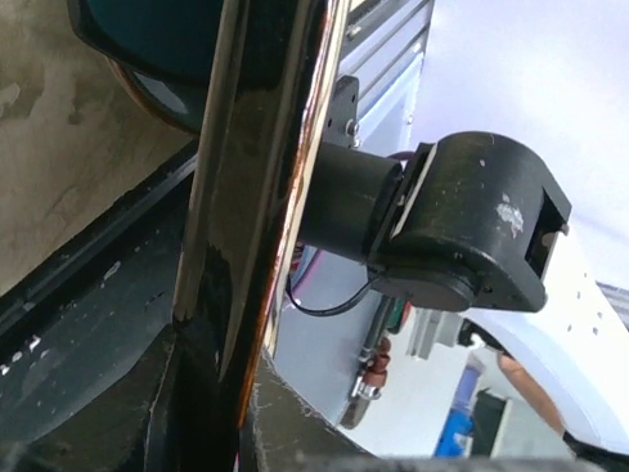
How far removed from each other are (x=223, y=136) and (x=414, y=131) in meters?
0.561

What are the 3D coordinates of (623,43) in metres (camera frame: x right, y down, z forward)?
(0.255, -0.161, 0.500)

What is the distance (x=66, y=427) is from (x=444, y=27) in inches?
21.64

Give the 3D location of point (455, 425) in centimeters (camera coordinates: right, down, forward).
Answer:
(69.8, 95.0, 287.5)

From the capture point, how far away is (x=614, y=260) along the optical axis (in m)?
0.617

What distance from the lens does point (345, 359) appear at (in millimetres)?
699

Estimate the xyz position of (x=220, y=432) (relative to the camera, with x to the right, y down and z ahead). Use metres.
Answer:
(-0.017, 0.035, 0.097)

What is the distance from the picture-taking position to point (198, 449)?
0.098 metres

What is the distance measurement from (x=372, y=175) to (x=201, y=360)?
221 mm

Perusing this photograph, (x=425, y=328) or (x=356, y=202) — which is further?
(x=425, y=328)

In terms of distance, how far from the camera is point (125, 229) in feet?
0.729

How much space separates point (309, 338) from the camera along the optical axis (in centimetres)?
51.2

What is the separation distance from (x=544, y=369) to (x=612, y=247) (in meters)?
0.316

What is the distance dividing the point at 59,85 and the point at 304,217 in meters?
0.169

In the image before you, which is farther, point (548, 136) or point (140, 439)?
point (548, 136)

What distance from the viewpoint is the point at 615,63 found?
511 mm

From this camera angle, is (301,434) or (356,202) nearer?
(301,434)

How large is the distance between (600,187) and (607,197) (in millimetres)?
13

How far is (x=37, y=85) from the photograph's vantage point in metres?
0.159

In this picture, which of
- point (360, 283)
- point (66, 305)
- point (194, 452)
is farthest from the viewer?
point (360, 283)

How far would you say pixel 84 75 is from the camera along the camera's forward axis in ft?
0.577

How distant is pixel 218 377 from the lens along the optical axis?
0.098 meters

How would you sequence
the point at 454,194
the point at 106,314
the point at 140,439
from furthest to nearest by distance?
the point at 454,194
the point at 106,314
the point at 140,439
